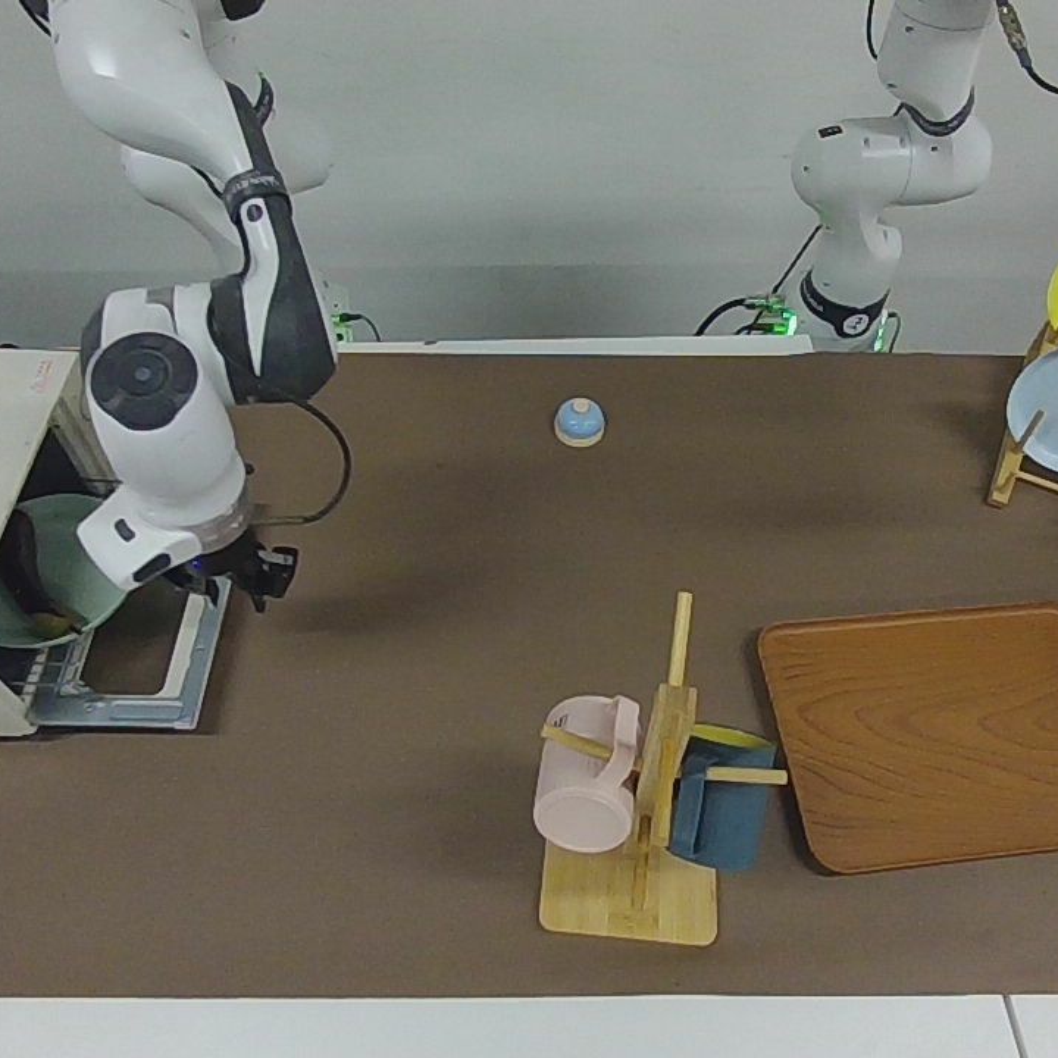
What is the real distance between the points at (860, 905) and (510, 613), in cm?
45.2
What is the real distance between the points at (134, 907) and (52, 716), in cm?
20.7
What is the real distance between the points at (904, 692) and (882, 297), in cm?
61.0
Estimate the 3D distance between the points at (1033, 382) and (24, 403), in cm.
111.5
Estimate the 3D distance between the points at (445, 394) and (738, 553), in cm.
43.9
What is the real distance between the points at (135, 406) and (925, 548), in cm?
85.8
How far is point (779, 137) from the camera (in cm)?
167.0
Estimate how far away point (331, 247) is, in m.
1.84
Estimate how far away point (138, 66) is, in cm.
67.1
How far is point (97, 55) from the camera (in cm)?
66.5
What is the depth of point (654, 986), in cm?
78.5
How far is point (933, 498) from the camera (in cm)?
110.5
